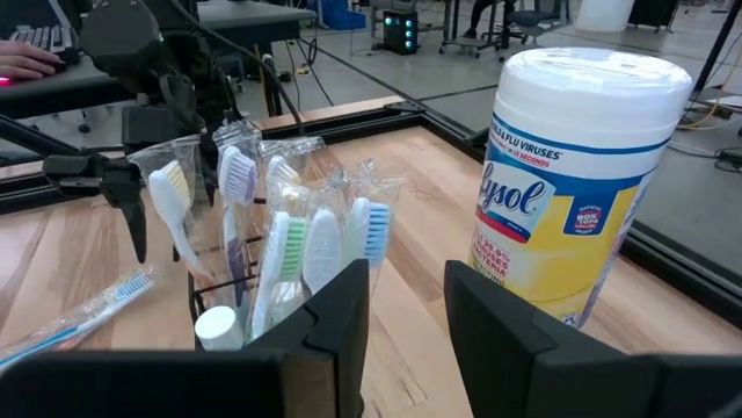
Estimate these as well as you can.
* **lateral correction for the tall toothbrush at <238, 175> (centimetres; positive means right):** -8
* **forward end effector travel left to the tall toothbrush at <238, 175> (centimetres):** 9
